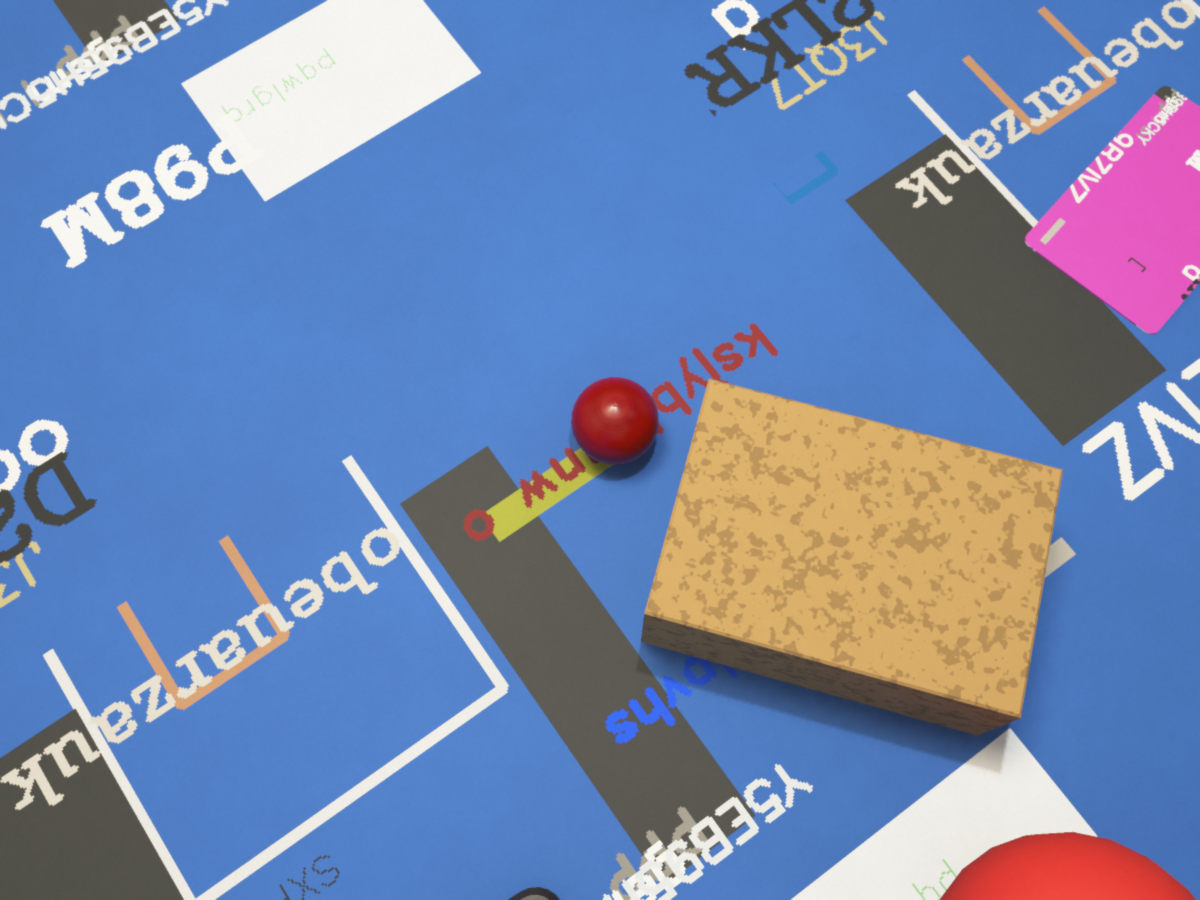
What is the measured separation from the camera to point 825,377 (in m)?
0.415

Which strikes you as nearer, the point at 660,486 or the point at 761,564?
the point at 761,564

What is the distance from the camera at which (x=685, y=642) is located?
1.207ft

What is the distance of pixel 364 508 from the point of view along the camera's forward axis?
40.2 cm

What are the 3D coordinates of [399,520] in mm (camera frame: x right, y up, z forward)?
(-64, -23, 400)

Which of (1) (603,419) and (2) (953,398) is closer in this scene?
(1) (603,419)

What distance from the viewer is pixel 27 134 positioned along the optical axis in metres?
0.448

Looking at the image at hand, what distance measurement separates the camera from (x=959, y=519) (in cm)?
35.4

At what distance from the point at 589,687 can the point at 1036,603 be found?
0.435ft

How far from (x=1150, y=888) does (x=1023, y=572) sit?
0.086 m

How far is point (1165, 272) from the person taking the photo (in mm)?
426

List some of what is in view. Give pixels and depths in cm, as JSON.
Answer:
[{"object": "box", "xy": [856, 559], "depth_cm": 35.0}]

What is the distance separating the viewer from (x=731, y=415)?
364mm

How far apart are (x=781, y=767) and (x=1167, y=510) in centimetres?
15.0

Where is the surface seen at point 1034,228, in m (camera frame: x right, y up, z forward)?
(0.150, 0.076, 0.432)

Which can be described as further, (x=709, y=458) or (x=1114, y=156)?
(x=1114, y=156)

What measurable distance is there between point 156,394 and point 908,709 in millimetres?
260

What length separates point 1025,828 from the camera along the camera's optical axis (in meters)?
0.368
